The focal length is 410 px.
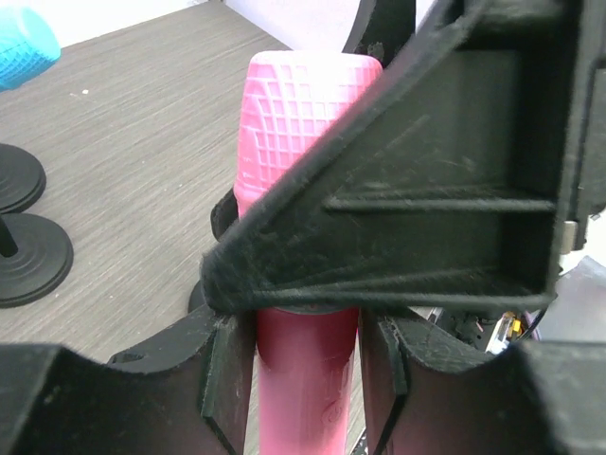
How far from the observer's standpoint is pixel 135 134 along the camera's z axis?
0.59 m

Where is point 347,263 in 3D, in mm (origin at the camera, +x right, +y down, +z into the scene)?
(11, 9, 95)

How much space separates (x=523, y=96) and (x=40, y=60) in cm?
29.0

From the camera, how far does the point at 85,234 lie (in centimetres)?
48.6

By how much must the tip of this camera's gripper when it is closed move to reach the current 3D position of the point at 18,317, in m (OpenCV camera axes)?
(-0.288, 0.072, 0.266)

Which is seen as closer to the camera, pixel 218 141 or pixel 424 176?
pixel 424 176

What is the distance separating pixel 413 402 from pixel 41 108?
0.67 meters

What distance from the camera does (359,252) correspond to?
94 millimetres

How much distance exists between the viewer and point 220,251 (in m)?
0.09

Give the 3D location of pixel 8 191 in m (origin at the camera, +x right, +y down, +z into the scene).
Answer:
(-0.341, -0.042, 0.478)

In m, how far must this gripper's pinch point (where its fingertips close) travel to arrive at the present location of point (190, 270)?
0.37

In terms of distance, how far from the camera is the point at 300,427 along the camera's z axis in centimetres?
13.7

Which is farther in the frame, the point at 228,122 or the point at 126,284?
the point at 228,122

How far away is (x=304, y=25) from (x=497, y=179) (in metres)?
0.81

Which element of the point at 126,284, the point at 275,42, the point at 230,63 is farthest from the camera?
the point at 275,42

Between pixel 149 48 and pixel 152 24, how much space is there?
82 mm

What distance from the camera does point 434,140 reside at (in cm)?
8.9

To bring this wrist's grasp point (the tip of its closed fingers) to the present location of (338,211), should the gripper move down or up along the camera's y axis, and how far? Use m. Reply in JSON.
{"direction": "up", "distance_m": 0.022}

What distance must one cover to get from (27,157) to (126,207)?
133mm

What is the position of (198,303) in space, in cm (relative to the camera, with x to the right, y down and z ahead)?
(-11.8, 8.6, 46.5)

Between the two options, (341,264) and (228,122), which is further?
(228,122)

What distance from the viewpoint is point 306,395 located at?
13.1 cm

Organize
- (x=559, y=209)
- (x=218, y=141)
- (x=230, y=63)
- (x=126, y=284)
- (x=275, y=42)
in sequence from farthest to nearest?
1. (x=275, y=42)
2. (x=230, y=63)
3. (x=218, y=141)
4. (x=126, y=284)
5. (x=559, y=209)

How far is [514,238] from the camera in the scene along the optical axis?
0.306 ft

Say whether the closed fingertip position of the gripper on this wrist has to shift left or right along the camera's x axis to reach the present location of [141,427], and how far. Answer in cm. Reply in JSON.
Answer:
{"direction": "left", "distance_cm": 2.3}

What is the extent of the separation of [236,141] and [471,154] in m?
0.58

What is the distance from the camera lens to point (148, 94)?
2.132ft
